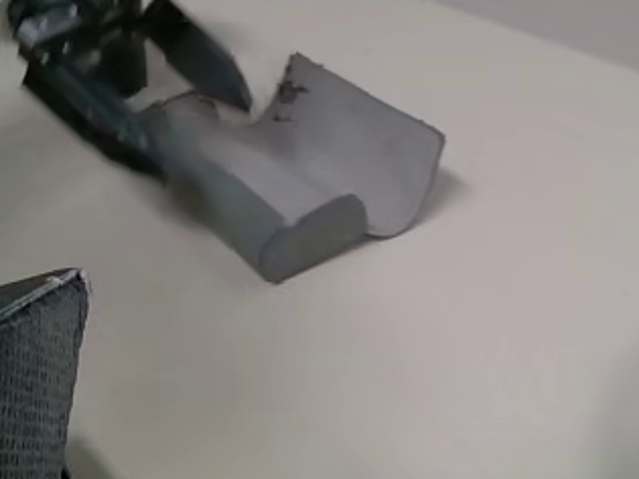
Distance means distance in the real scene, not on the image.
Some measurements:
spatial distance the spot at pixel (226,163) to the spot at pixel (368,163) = 7.4 centimetres
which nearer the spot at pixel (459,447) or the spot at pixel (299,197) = The spot at pixel (459,447)
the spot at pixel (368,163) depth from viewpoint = 42.0 centimetres
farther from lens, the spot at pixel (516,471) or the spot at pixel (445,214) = The spot at pixel (445,214)
